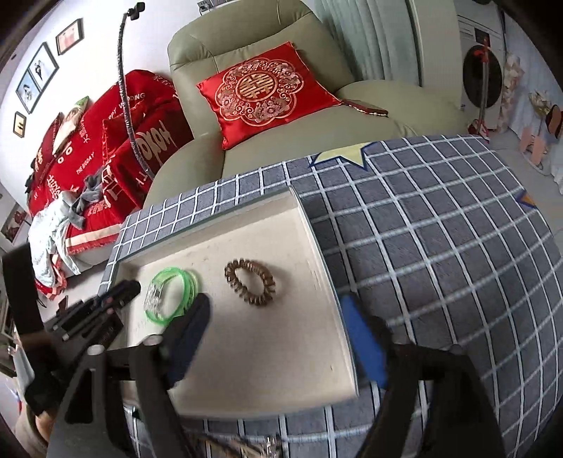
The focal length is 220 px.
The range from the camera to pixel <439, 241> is 0.177 m.
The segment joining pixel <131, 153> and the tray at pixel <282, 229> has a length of 0.782 m.
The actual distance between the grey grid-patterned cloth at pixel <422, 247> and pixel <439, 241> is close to 0.022 m.
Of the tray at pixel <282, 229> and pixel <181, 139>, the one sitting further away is pixel <181, 139>.
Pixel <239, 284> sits 0.206 m from the camera.
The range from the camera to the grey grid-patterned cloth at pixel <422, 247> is 0.182 m.
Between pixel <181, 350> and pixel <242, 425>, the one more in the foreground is pixel <181, 350>.
